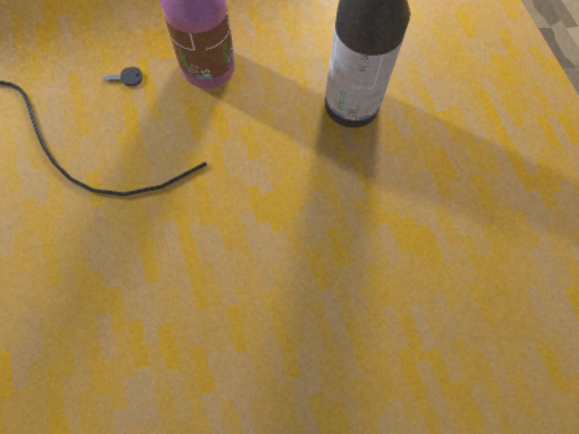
> Of pixel x=317, y=24 and the bottle at x=198, y=19, which is a longer way from the camera?
pixel x=317, y=24
> camera to the key at x=127, y=77 distance pls
(in cm) Just the number.
55.3
> From this vantage point, how far off is pixel x=127, y=193, in cm? Just the number.
49.9
> Depth to pixel x=84, y=187, please. (in cm) Just the number.
50.1
> ok so pixel x=192, y=80 and pixel x=557, y=291, which one is further away from the camera in this shot
pixel x=192, y=80
> More than 84 centimetres between the camera and pixel x=48, y=361?
Nope.
